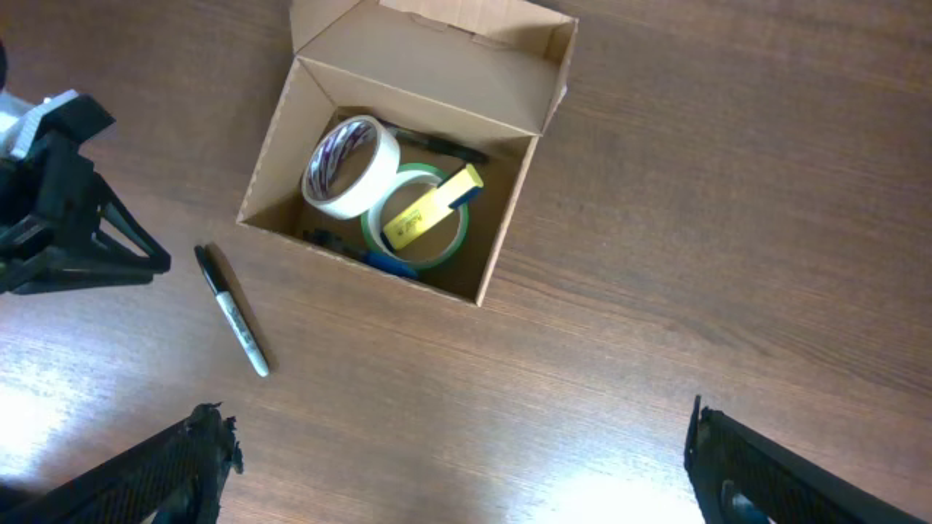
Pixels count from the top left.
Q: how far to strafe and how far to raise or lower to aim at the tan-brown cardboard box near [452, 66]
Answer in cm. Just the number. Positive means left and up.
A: +1.0, +5.6
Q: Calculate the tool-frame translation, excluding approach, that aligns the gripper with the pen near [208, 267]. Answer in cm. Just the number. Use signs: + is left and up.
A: +23.9, -11.7
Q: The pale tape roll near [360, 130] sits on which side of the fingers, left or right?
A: left
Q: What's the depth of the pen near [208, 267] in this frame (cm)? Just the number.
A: 44.1
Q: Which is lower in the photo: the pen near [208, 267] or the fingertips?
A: the fingertips
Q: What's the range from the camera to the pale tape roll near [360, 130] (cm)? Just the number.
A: 42.2
